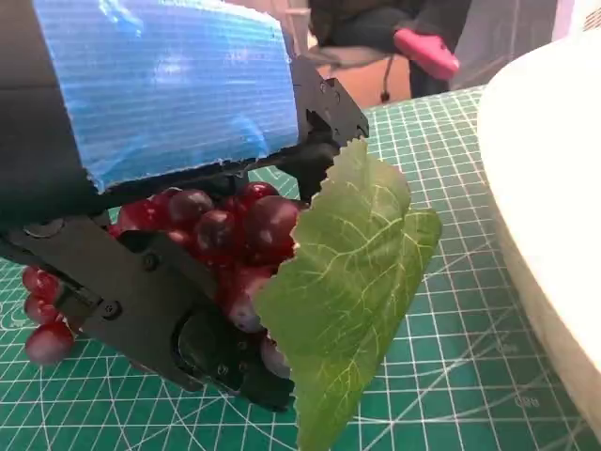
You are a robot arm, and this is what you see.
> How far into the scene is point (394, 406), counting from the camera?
about 15.1cm
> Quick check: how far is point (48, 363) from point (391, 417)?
about 18.5cm
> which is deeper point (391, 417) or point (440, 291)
point (440, 291)
